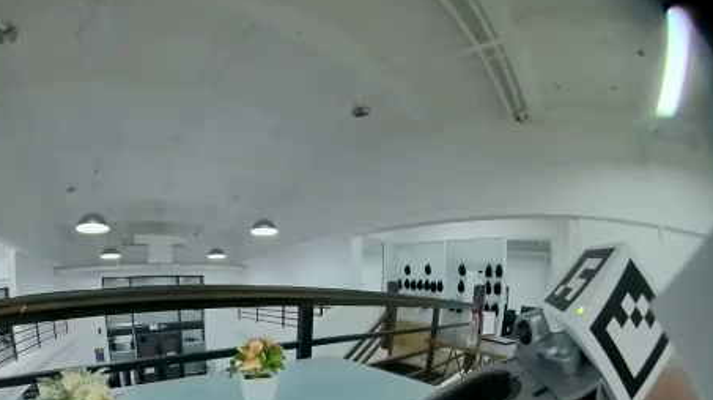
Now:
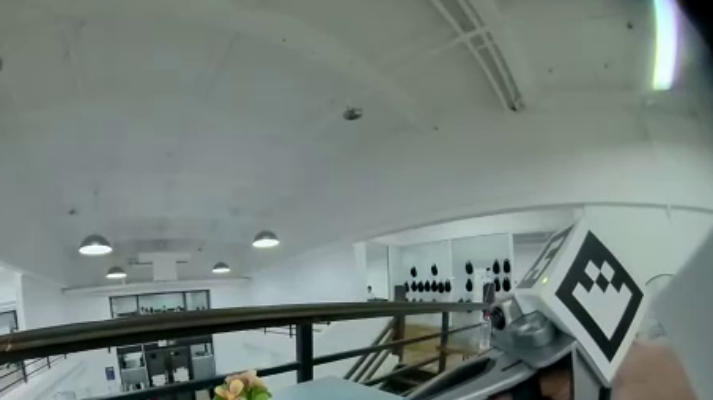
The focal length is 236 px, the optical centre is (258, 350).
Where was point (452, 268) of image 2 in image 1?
[445, 269]
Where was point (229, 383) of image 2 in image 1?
[248, 344]
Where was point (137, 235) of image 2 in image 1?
[135, 216]
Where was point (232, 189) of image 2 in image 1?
[233, 176]
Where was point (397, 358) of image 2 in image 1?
[386, 350]
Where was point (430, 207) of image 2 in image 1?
[428, 207]
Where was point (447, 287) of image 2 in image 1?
[439, 287]
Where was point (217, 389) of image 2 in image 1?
[239, 348]
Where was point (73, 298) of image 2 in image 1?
[66, 277]
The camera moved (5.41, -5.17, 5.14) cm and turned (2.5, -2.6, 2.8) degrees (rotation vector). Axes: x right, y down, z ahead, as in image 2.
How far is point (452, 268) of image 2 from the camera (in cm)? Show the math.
Same point in image 1: (445, 269)
Lens distortion: too large to triangulate
Estimated depth ≈ 364.6 cm
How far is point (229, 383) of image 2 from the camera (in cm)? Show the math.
Same point in image 1: (248, 344)
Lens distortion: small
Without the rotation = (248, 344) rotated by (-2.5, 2.6, -2.8) degrees = (259, 355)
Shift in x = 259 - 229 = 30 px
Pixels from centre = 259 - 258 = 1 px
Depth = (focal length · move right - pixels from centre · move ahead) / shift = (236 · 5.41 - 1 · 5.14) / 30 = (1276.76 - 5.14) / 30 = 1271.62 / 30 = 42.4 cm
